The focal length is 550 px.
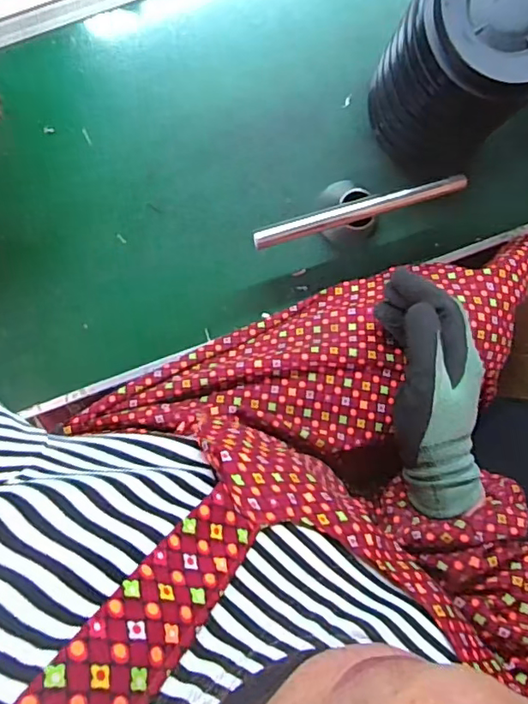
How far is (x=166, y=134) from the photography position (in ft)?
1.752

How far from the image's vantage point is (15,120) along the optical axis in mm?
520

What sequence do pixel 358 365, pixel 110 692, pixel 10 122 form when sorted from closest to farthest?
1. pixel 110 692
2. pixel 358 365
3. pixel 10 122

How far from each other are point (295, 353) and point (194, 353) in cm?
9.8

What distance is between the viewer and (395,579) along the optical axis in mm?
324

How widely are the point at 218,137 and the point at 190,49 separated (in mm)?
85

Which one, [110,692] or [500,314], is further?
[500,314]

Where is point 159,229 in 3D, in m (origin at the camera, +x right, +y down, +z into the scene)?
(-0.103, -0.121, 0.544)

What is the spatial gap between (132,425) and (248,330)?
13.7 centimetres

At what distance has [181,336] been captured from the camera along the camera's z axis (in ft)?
1.861

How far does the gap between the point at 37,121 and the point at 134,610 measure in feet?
1.569

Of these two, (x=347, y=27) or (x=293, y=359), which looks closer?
(x=293, y=359)

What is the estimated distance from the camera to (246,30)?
529 millimetres

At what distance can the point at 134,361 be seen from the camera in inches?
22.44

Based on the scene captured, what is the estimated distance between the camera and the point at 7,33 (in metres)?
0.507

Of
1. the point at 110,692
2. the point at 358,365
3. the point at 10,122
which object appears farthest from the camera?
the point at 10,122

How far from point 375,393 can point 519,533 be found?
152 mm

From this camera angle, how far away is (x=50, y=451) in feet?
0.910

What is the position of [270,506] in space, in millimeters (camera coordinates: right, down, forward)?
(4, 85, 302)

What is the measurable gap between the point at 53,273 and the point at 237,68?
0.270 meters

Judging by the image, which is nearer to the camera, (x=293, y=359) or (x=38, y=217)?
(x=293, y=359)

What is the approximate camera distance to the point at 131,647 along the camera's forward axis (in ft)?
0.645

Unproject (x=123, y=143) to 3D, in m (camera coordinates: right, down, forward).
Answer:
(-0.137, -0.202, 0.533)
